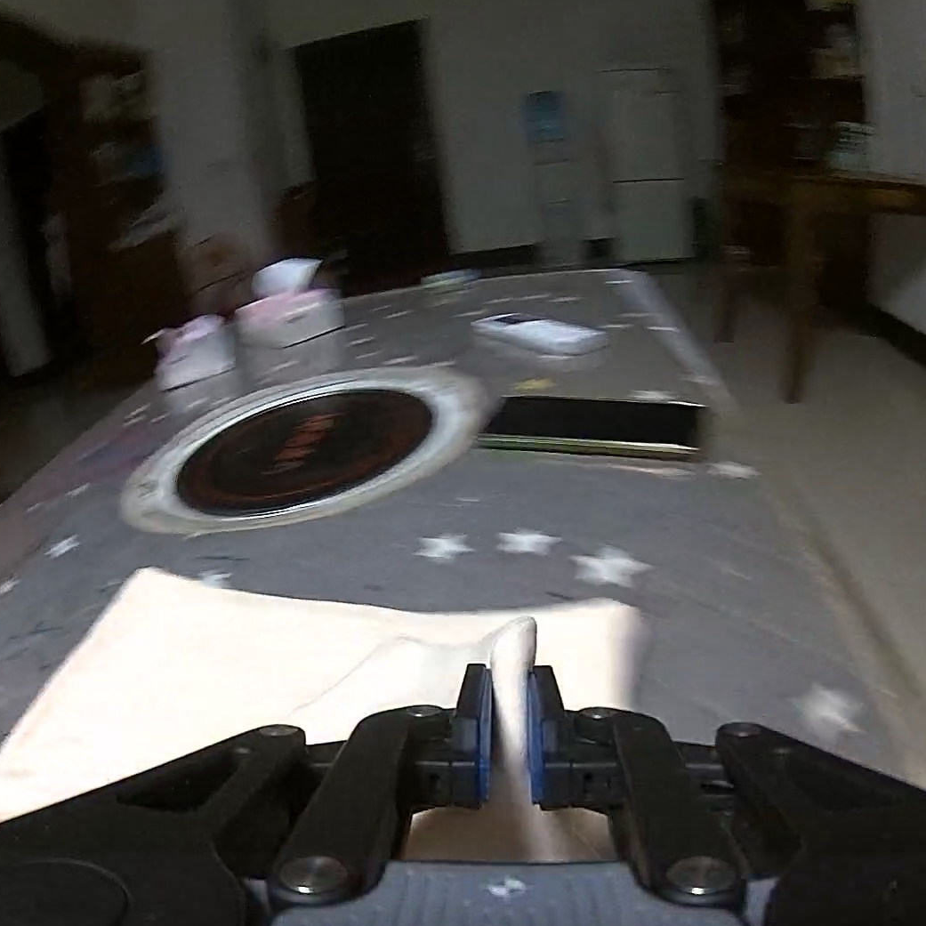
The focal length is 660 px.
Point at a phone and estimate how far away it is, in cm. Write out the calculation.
Location: (596, 427)
Edge pixels: (489, 422), (702, 431)
Size in the image = sqrt((702 - 489)**2 + (431 - 422)**2) = 213 px
Physical size ~ 15.6 cm
Distance = focal length * physical size / size in the image = 660 * 15.6 / 213 = 48.3 cm
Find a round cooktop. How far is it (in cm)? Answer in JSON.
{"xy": [302, 458], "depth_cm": 51.8}
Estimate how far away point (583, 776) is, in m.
0.09
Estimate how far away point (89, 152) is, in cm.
274.9
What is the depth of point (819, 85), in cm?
261.3
